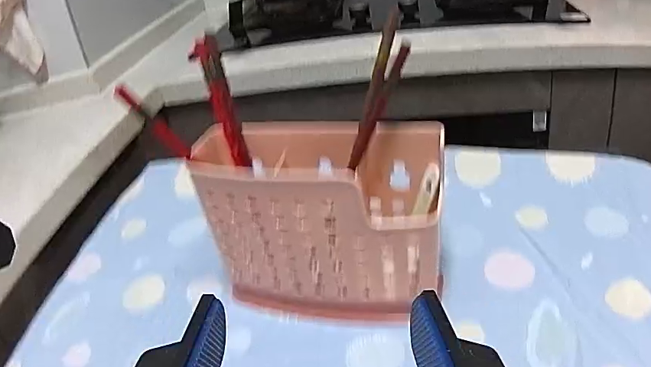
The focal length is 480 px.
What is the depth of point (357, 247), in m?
0.333
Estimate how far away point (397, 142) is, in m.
0.342
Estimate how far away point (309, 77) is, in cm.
74.6
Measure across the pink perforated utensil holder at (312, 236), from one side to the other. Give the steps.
Physical size ≈ 15.8 cm
Edges: (315, 122), (316, 315)
Size in pixels = √((316 − 315)² + (315 − 122)²) = 193 px
